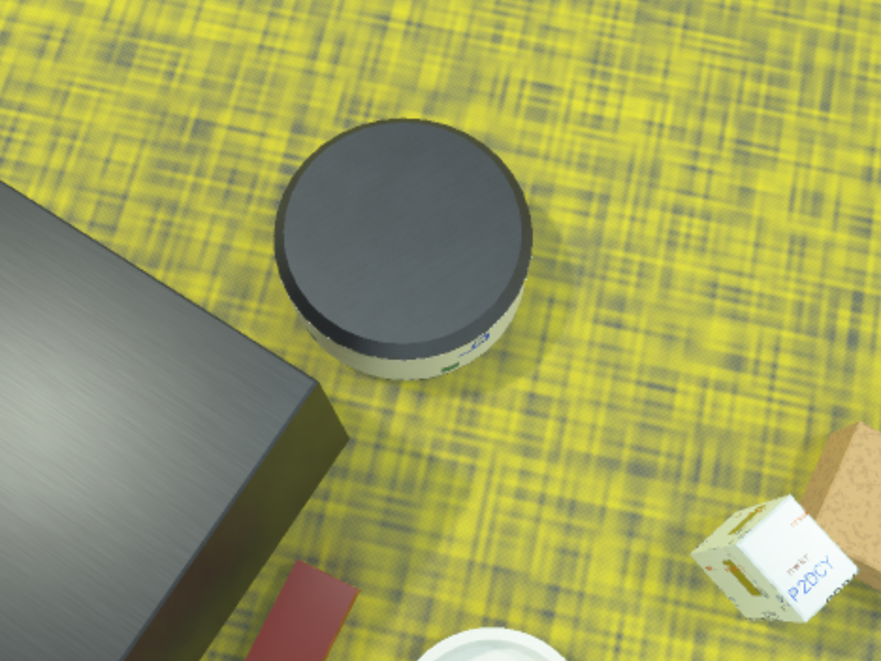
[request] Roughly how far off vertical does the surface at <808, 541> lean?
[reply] about 90 degrees
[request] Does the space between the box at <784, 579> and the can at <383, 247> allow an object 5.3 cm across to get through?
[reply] yep
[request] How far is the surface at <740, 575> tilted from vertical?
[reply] about 0 degrees
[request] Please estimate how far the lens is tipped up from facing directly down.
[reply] about 18 degrees
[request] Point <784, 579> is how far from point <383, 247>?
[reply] about 15.7 cm
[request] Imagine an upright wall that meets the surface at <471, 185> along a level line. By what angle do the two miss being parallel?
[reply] about 90 degrees
